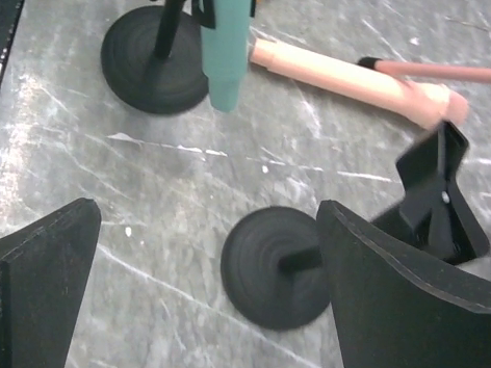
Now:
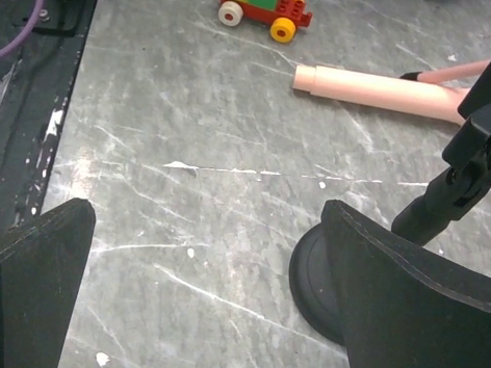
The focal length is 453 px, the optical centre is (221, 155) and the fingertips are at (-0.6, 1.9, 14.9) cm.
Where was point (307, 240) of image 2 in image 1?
[244, 226]
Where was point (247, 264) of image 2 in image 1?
[182, 246]
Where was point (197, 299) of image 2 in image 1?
[130, 278]
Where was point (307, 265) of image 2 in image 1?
[240, 250]
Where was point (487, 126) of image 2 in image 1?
[412, 218]
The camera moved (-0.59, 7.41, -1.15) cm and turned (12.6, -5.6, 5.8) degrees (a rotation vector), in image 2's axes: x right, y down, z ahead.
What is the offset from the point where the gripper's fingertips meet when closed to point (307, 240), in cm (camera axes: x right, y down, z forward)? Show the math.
Same point in image 1: (244, 226)
Lens distortion: small
Corrected for the turn = (244, 226) rotated by (-12.6, 5.6, -5.8) degrees = (305, 330)
Shift in y = 330 - 240 = 90 px
Pixels from centre = 330 - 155 = 175 px
Depth = (focal length · move down - pixels from centre · move ahead) / shift = (453 · 7.41 - 175 · (-1.15)) / 90 = (3356.73 - (-201.25)) / 90 = 3557.98 / 90 = 39.5 cm
Right of the camera = (x - centre x) · depth / focal length = (307 - 221) · 39.5 / 453 = 7.5 cm
Down from the camera = (y - centre y) · depth / focal length = (240 - 155) · 39.5 / 453 = 7.4 cm
Offset = (right, down, depth) - fingertips = (7.5, 7.4, 39.5) - (-0.6, 1.9, 14.9) = (8.1, 5.5, 24.6) cm
Is that point where the fingertips would close? no
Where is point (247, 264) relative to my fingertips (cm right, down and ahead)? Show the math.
Same point in image 1: (182, 246)
Lens distortion: small
Corrected for the turn = (182, 246) rotated by (-12.6, 5.6, -5.8) degrees = (241, 357)
Shift in y = 357 - 264 = 93 px
Pixels from centre = 357 - 155 = 202 px
Depth = (focal length · move down - pixels from centre · move ahead) / shift = (453 · 7.41 - 202 · (-1.15)) / 93 = (3356.73 - (-232.3)) / 93 = 3589.03 / 93 = 38.6 cm
Right of the camera = (x - centre x) · depth / focal length = (247 - 221) · 38.6 / 453 = 2.2 cm
Down from the camera = (y - centre y) · depth / focal length = (264 - 155) · 38.6 / 453 = 9.3 cm
Offset = (right, down, depth) - fingertips = (2.2, 9.3, 38.6) - (-0.6, 1.9, 14.9) = (2.8, 7.4, 23.7) cm
Is that point where the fingertips would close? no
